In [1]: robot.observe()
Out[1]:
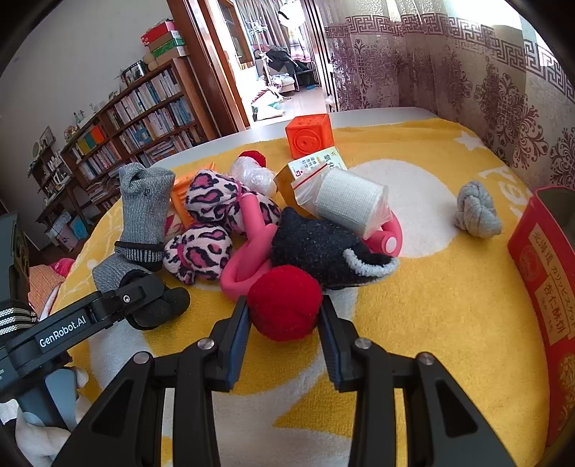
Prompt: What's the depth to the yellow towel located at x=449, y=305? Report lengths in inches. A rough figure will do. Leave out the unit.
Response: 5

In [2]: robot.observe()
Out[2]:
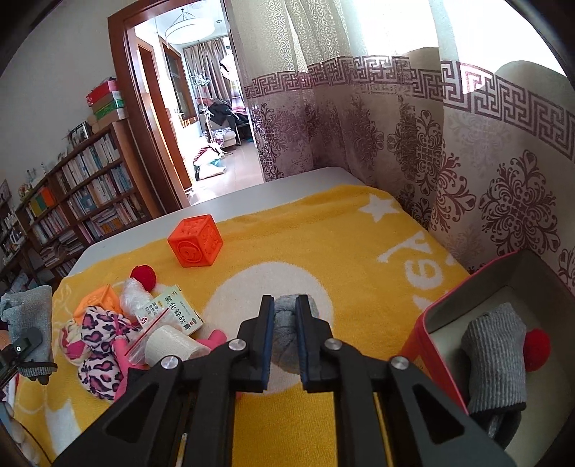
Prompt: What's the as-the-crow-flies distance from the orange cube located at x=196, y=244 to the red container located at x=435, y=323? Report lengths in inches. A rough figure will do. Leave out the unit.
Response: 11

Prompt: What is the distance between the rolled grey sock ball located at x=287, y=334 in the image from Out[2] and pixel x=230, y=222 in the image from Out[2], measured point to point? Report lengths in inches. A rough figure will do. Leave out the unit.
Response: 12

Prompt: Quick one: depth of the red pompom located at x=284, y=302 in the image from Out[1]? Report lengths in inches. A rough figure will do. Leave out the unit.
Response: 4

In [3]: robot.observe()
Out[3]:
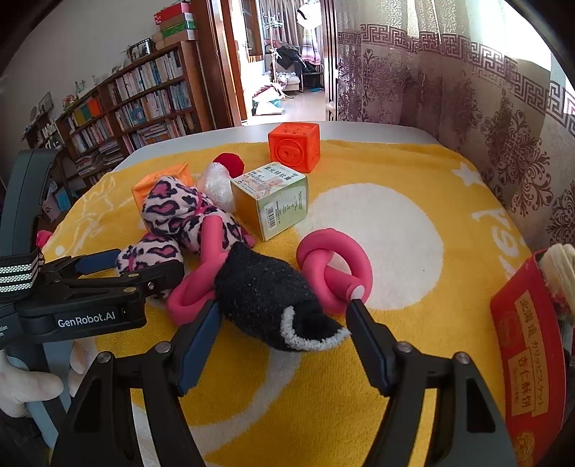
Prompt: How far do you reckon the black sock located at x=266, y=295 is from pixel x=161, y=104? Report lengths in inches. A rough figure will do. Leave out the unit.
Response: 68

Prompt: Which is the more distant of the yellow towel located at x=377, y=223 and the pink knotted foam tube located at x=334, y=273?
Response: yellow towel

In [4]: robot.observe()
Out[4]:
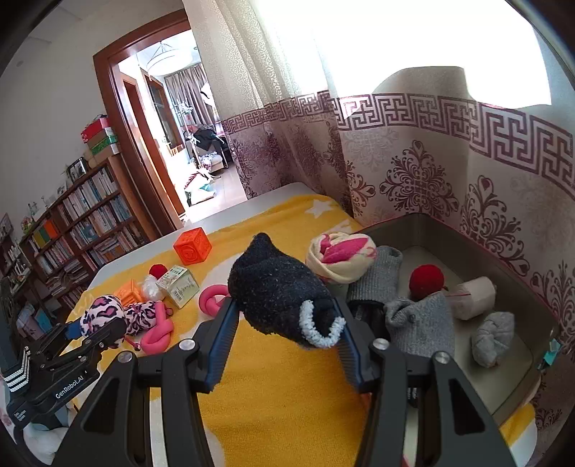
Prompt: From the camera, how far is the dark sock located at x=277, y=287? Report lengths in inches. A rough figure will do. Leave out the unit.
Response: 4

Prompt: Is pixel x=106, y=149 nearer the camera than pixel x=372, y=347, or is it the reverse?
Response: pixel x=372, y=347

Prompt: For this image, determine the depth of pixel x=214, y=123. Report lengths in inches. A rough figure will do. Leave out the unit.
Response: 153

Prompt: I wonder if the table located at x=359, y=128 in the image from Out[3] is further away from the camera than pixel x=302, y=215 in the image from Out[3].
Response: yes

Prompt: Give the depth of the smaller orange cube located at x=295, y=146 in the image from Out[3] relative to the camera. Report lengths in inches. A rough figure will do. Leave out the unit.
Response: 10

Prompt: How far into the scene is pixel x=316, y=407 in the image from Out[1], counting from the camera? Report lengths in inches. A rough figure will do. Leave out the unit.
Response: 4

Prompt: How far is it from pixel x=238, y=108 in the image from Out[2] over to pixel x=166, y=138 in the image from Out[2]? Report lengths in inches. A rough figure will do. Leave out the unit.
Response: 81

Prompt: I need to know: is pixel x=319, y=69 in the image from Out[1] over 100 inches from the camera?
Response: no

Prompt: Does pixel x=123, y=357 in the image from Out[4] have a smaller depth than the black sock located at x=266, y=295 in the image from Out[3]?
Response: yes

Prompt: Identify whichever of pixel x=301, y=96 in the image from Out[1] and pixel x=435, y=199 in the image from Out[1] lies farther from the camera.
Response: pixel x=301, y=96 in the image from Out[1]

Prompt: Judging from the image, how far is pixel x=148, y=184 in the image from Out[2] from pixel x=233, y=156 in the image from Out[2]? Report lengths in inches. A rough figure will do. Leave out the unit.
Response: 97

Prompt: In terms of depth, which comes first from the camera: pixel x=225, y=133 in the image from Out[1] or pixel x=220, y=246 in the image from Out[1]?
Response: pixel x=220, y=246 in the image from Out[1]

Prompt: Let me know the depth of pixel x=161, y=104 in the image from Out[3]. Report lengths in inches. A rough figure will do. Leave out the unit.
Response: 46

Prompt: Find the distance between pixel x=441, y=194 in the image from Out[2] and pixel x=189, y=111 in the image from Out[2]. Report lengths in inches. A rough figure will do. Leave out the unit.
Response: 177

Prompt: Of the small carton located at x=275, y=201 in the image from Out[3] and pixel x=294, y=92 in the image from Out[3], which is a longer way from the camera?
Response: pixel x=294, y=92 in the image from Out[3]

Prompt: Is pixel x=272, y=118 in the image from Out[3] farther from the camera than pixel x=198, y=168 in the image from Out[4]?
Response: no

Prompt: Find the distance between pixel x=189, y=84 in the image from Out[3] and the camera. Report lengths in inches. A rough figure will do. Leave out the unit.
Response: 41

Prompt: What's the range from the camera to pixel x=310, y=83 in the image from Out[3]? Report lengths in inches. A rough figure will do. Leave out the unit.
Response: 134

